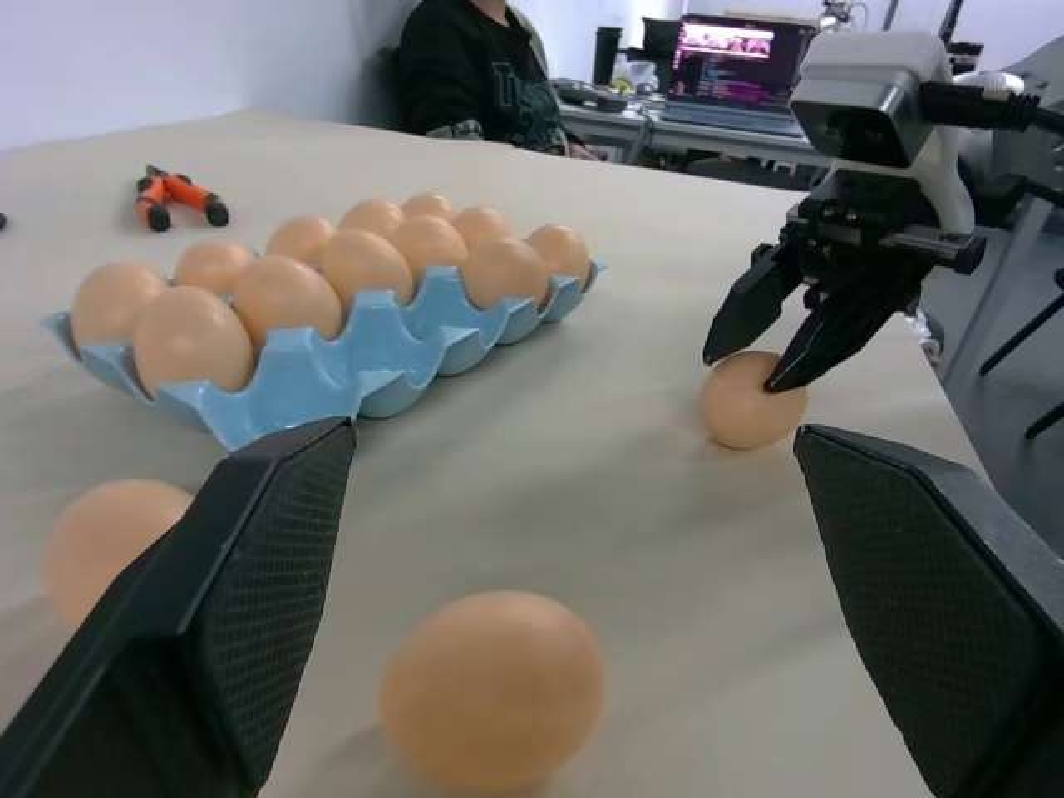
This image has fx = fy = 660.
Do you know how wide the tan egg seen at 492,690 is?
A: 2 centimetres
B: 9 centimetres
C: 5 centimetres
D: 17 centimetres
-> C: 5 centimetres
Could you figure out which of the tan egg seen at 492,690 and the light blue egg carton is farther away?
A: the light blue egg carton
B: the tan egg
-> A: the light blue egg carton
